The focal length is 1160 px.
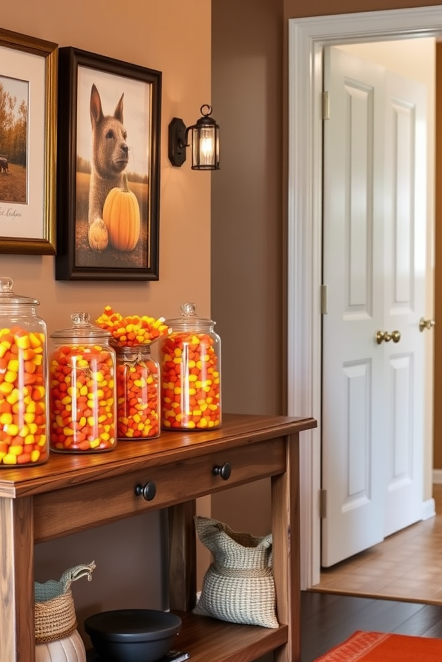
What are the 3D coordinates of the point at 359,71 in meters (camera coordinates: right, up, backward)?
(0.59, 1.10, -4.94)

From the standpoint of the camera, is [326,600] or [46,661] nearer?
[46,661]

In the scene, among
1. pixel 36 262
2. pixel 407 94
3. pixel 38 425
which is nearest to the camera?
pixel 38 425

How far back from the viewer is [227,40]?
4.14 meters

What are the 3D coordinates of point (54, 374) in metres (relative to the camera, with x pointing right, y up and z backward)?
(-0.39, -0.10, -2.69)

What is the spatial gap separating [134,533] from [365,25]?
2196mm

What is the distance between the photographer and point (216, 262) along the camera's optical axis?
13.5 ft

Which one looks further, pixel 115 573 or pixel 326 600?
pixel 326 600

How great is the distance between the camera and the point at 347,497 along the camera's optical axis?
194 inches

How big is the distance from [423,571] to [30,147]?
275 cm

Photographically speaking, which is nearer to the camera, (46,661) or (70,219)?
(46,661)

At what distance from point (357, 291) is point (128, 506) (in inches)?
98.8

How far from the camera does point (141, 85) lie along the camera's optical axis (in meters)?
3.39

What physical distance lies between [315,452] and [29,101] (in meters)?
2.20

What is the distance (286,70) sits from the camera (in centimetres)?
457

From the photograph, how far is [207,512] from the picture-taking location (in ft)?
12.7

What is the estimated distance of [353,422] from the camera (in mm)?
4941

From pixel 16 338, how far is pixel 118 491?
43 cm

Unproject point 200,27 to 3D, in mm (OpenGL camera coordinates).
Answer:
(-66, 976, -3754)

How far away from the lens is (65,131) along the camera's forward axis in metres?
3.02

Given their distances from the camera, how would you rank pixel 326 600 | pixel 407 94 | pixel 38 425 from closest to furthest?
1. pixel 38 425
2. pixel 326 600
3. pixel 407 94

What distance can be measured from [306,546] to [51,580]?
6.19ft

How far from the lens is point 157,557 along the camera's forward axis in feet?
11.7
